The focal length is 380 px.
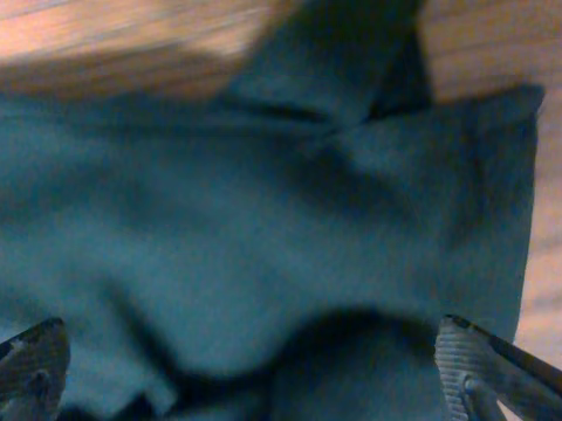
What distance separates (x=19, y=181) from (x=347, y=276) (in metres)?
0.114

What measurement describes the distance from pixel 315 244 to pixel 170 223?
4.8 centimetres

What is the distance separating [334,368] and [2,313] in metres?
0.123

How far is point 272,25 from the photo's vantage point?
103 mm

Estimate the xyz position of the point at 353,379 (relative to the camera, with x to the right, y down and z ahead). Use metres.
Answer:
(0.024, 0.056, 0.129)

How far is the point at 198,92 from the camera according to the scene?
4.38 inches

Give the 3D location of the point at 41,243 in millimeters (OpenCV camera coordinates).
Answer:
(-84, 12, 126)

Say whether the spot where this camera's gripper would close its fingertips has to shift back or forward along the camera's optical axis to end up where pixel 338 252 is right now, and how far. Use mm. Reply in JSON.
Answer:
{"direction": "forward", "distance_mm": 27}

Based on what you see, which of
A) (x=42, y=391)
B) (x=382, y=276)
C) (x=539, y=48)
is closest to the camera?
(x=42, y=391)

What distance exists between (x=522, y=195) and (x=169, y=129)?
0.107 metres

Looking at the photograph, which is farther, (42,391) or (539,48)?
(539,48)

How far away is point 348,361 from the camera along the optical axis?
132 millimetres

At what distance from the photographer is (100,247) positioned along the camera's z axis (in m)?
0.126

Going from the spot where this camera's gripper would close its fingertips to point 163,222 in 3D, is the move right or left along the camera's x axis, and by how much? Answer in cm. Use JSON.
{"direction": "left", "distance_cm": 3.1}

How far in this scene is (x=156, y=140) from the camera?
0.113 metres

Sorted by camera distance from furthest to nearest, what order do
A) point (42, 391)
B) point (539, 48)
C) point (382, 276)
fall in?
1. point (382, 276)
2. point (539, 48)
3. point (42, 391)

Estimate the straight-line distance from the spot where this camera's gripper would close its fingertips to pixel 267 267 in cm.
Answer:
3.8

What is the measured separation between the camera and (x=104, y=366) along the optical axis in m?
0.144

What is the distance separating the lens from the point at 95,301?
5.31 inches

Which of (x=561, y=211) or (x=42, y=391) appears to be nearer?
(x=42, y=391)

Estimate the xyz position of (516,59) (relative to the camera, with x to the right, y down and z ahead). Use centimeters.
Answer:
(6.2, -4.0, 10.5)

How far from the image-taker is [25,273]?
13.0 centimetres

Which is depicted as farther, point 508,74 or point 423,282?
point 423,282

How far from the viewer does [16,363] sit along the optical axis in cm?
7.3

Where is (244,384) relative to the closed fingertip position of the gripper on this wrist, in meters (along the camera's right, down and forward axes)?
(-0.007, 0.037, 0.060)

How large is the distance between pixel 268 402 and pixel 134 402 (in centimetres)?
6.1

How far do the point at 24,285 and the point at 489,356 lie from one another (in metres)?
0.145
